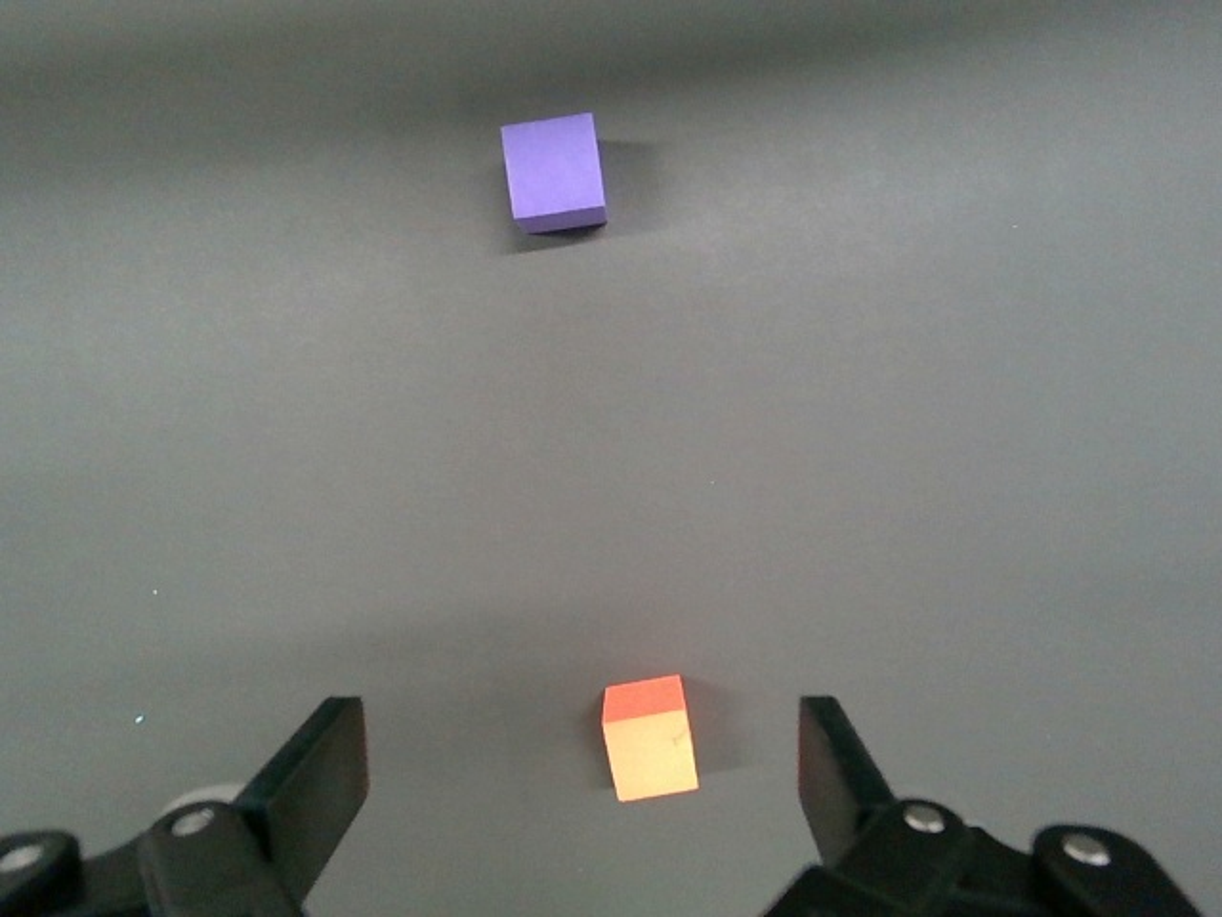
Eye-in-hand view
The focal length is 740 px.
Which way does the orange block at (646, 738) have to go in the picture to reach the purple block at (554, 170)? Up or down?
Up

Does the orange block at (646, 738) measure under 1 inch across?
No

